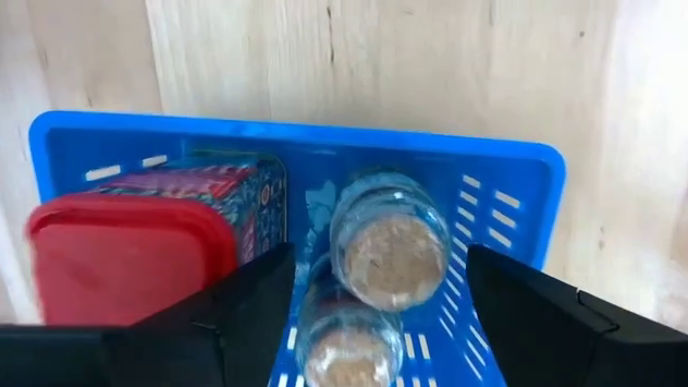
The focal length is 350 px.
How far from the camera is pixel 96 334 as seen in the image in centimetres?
3.5

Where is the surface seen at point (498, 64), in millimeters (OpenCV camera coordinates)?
(64, -53, 145)

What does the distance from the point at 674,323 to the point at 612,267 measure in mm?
49

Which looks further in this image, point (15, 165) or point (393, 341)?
point (15, 165)

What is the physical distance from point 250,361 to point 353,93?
11.1 centimetres

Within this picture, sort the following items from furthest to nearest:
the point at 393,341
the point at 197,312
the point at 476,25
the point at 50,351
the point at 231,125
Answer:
1. the point at 476,25
2. the point at 393,341
3. the point at 231,125
4. the point at 197,312
5. the point at 50,351

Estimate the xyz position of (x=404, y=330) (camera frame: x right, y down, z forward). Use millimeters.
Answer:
(31, 70, 178)

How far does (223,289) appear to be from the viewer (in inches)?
2.87

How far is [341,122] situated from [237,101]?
4.5 centimetres

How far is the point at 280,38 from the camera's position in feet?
0.473

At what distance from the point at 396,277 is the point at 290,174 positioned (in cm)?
7.5

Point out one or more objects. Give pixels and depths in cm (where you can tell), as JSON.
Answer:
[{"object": "blue tray", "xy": [518, 184]}, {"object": "red-lidded patterned carton", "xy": [138, 243], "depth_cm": 7.7}]

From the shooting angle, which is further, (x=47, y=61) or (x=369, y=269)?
(x=47, y=61)

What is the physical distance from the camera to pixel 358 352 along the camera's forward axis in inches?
4.42

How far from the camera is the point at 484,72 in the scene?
0.479ft

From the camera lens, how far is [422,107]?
0.493 ft

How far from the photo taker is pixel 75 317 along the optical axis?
83 millimetres

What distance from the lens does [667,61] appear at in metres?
0.143
